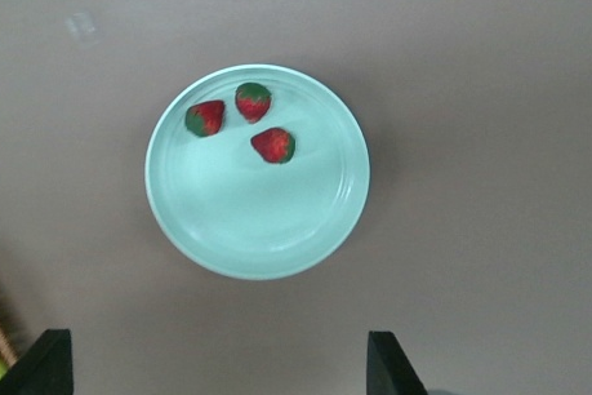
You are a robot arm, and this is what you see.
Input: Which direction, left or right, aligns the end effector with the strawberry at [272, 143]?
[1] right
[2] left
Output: 1
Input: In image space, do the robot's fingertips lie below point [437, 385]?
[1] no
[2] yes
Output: 1
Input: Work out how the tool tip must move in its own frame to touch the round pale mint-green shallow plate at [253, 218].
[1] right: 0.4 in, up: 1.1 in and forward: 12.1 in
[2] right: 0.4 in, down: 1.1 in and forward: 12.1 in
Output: 2
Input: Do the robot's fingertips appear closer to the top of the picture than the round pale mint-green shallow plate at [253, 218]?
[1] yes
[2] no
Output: 2
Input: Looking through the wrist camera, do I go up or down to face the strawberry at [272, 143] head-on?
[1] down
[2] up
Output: 2
